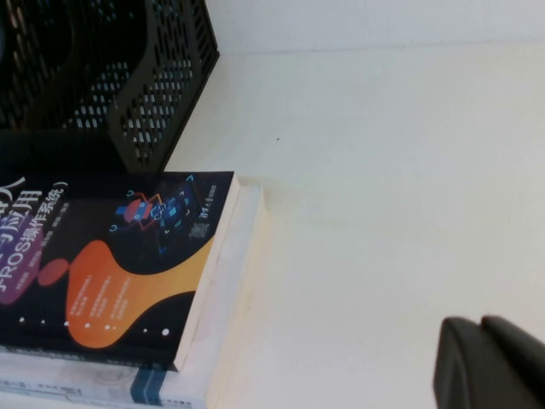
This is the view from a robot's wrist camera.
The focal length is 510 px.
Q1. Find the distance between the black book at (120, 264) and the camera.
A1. 386 millimeters

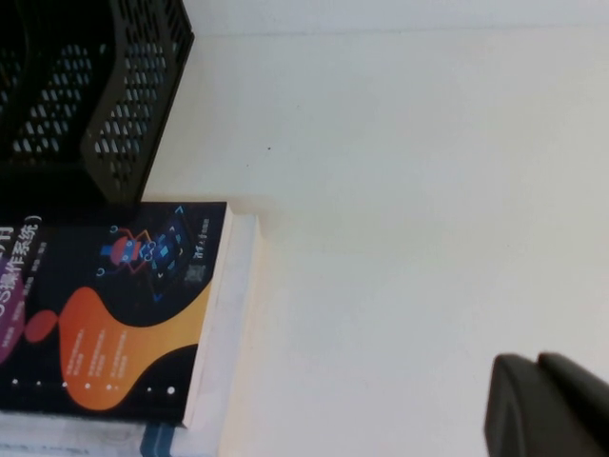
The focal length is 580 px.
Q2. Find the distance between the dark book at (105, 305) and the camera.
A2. 415 millimeters

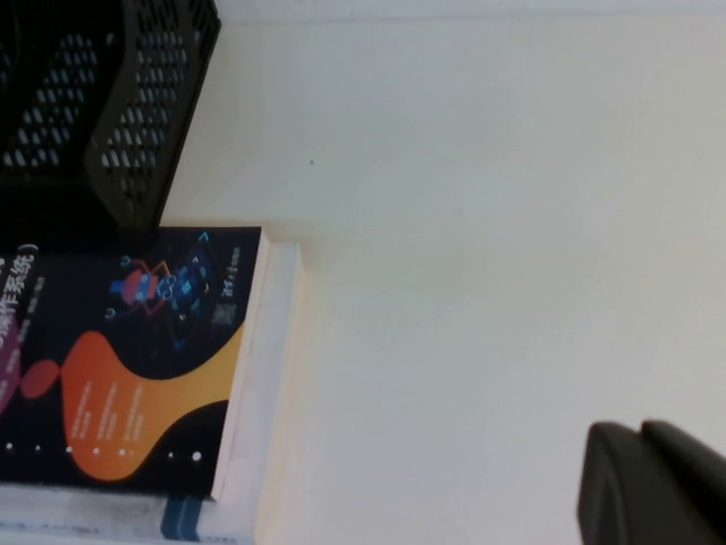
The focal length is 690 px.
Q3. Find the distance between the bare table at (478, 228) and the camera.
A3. 482 millimeters

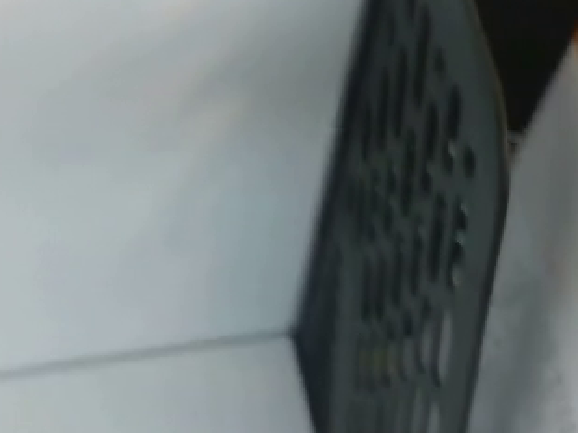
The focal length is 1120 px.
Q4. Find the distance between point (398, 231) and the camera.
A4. 320 millimeters

